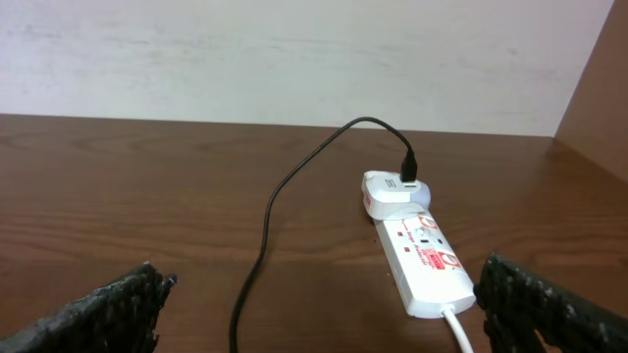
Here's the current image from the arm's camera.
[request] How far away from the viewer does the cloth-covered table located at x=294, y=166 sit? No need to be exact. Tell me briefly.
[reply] This image doesn't seem to have a cloth-covered table in it.
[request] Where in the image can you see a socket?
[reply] x=424, y=266
